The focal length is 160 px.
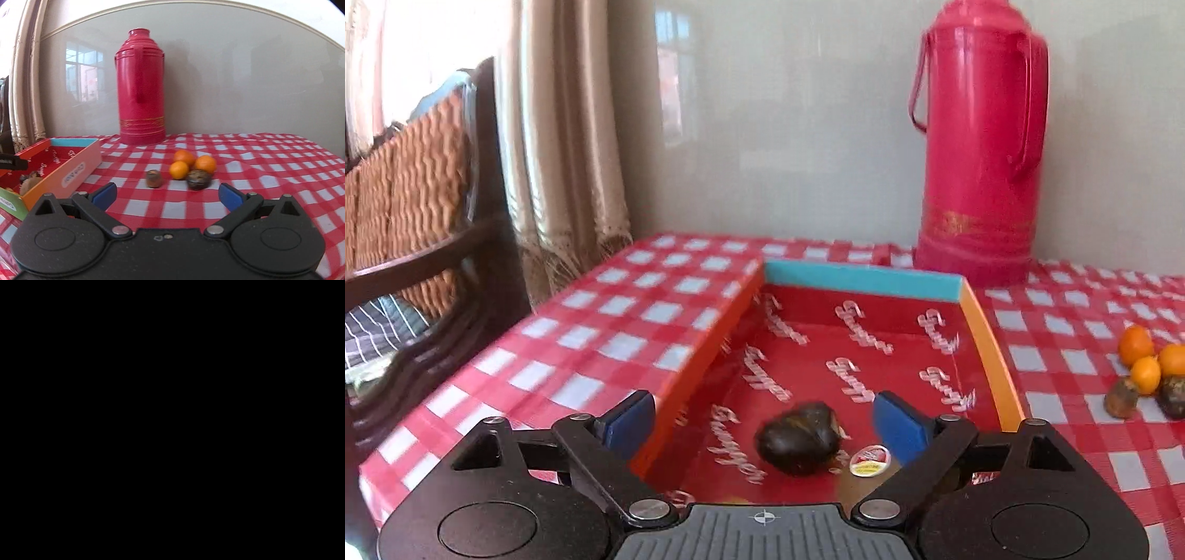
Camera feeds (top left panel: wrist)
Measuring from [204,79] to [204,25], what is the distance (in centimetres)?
21.8

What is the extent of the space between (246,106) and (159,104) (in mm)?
326

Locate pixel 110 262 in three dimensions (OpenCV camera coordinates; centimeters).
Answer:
(-1.8, 3.7, 3.9)

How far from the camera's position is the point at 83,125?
616mm

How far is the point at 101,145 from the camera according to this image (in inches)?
18.40

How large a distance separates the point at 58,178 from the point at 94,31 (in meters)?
0.621

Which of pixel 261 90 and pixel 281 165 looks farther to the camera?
pixel 261 90

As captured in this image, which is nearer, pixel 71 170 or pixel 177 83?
pixel 71 170

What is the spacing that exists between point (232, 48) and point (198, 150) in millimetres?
410

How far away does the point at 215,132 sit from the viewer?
1.890 feet

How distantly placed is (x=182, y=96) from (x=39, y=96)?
66.2cm

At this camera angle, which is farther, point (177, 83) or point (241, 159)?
point (177, 83)

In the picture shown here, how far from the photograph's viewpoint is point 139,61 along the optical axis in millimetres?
376

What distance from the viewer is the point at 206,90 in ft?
1.756

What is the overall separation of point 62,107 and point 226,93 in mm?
694

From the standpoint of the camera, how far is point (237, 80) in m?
0.511

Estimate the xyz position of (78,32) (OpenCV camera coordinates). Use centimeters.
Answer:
(-39.6, -50.1, 49.1)

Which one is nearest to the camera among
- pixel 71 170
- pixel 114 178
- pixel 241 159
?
pixel 71 170

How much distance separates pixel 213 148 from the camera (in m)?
0.418

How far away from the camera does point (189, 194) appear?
23.9cm

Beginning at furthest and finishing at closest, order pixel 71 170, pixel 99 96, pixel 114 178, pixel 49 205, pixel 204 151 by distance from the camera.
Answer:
pixel 99 96, pixel 204 151, pixel 114 178, pixel 71 170, pixel 49 205

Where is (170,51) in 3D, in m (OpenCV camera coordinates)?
(0.006, -0.339, 0.502)

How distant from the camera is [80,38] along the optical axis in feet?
1.638
